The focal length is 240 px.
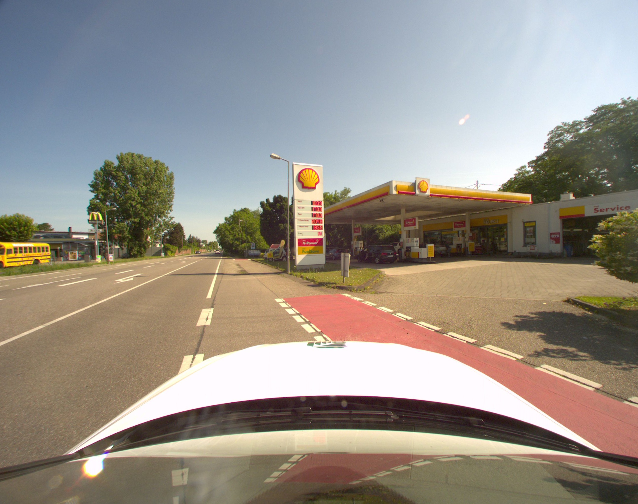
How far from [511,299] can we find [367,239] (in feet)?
126

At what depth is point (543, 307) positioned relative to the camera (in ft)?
20.2

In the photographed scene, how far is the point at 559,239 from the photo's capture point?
19351 mm

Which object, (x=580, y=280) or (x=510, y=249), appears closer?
(x=580, y=280)

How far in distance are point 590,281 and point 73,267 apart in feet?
122

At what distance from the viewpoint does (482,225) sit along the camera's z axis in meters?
25.0

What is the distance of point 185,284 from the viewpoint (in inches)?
430

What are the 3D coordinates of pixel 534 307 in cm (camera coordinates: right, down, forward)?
(555, 147, 628)

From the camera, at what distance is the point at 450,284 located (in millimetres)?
10188

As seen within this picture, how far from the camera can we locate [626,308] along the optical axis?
17.4ft

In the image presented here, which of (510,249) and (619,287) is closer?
(619,287)

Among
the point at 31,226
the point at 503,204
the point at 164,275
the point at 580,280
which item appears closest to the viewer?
the point at 580,280

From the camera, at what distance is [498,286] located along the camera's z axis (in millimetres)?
9324

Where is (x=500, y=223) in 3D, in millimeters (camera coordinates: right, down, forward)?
(17305, -2597, 23362)

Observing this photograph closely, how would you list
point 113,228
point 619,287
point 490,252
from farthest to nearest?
point 113,228 → point 490,252 → point 619,287

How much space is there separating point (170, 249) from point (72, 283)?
252 feet

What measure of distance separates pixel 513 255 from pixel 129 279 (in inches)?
1142

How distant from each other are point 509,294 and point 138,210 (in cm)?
6825

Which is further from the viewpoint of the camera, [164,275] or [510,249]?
[510,249]

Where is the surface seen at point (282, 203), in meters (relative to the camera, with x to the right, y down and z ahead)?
(-7.70, -8.60, 44.64)

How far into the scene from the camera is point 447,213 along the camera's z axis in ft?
85.1

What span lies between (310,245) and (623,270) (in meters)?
13.1

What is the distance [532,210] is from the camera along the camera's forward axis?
2067 cm
